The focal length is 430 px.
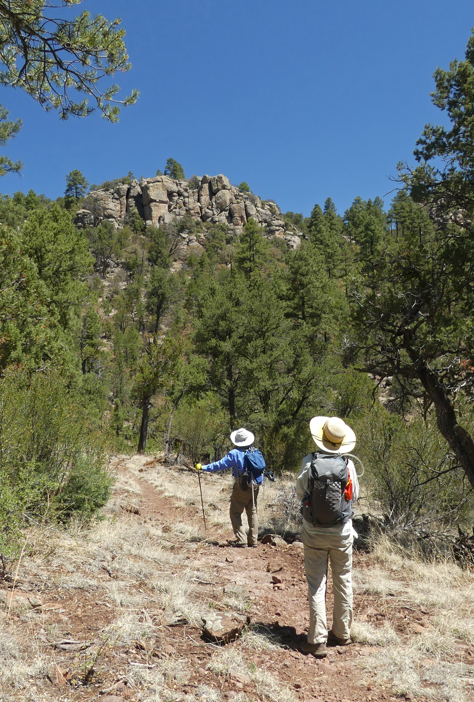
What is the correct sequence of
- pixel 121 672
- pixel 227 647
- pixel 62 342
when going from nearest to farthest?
pixel 121 672
pixel 227 647
pixel 62 342

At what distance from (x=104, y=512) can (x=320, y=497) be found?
549 centimetres

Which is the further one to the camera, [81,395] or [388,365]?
[81,395]

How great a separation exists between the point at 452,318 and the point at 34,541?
20.1 feet

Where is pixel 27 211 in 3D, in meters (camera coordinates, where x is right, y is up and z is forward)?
(-8.68, 5.79, 17.75)

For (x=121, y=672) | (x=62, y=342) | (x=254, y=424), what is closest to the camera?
(x=121, y=672)

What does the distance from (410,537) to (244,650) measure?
14.9 ft

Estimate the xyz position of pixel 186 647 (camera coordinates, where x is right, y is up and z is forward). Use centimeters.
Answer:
(-40, -236, 340)

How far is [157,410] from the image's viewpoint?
31.7 meters

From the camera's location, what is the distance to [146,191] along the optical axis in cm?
7856

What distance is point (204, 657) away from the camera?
3293 millimetres

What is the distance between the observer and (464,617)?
4246mm

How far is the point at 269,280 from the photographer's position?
30125mm

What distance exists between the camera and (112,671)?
112 inches

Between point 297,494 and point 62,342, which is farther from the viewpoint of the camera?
point 62,342

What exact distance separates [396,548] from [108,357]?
2715 cm

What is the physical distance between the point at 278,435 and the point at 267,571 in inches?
428

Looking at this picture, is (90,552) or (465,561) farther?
(465,561)

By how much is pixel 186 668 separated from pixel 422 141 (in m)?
7.64

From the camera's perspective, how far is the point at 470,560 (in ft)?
20.0

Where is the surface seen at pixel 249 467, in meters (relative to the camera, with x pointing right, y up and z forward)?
(0.21, -1.92, 7.06)

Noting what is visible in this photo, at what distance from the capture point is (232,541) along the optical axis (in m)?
7.38

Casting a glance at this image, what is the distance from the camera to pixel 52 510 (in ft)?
18.1
